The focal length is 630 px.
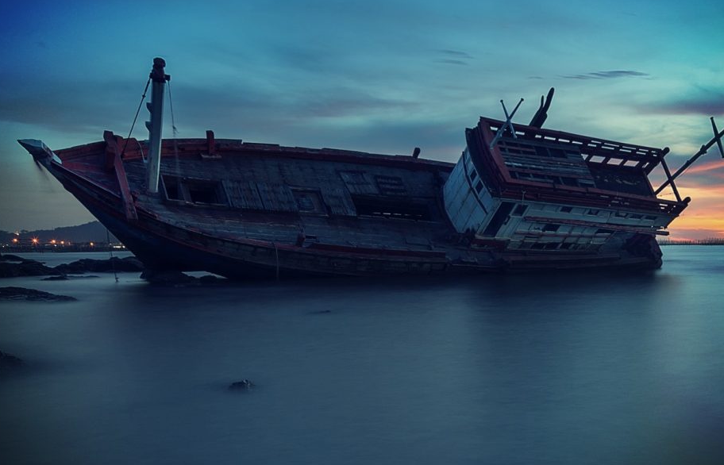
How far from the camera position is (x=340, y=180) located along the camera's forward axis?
34.0 meters

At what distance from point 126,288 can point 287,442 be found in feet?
77.0

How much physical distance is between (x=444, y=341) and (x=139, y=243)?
14.6 m

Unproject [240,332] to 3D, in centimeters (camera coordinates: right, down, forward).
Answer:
(-331, 275, 1711)

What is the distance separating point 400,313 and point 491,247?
532 inches

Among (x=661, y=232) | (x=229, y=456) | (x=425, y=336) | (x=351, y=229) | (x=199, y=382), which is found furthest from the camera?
(x=661, y=232)

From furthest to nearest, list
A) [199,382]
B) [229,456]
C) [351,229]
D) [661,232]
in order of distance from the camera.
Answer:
[661,232] > [351,229] > [199,382] > [229,456]

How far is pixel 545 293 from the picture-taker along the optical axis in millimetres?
28274

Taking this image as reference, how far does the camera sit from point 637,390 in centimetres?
1172

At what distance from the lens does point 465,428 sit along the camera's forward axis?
30.9ft

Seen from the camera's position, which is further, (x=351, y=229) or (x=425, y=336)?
(x=351, y=229)

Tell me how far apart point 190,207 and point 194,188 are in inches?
96.8

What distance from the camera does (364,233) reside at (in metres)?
31.0

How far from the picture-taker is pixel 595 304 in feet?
81.6

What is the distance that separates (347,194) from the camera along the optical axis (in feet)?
109

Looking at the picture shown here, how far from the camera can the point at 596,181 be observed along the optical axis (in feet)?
130

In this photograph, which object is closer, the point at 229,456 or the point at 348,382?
the point at 229,456

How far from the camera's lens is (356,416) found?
9808 millimetres

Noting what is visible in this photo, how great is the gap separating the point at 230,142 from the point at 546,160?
17657mm

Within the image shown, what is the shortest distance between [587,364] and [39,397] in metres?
11.0

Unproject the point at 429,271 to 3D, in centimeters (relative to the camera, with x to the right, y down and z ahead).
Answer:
(333, 195, 3111)

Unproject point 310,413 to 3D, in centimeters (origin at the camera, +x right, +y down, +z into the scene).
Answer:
(-82, 290, 1004)

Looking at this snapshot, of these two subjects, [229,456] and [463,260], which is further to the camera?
[463,260]
